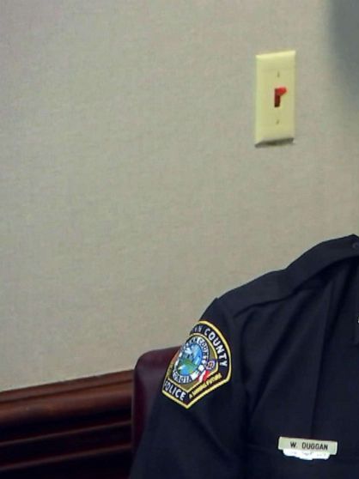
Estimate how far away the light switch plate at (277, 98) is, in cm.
489.1
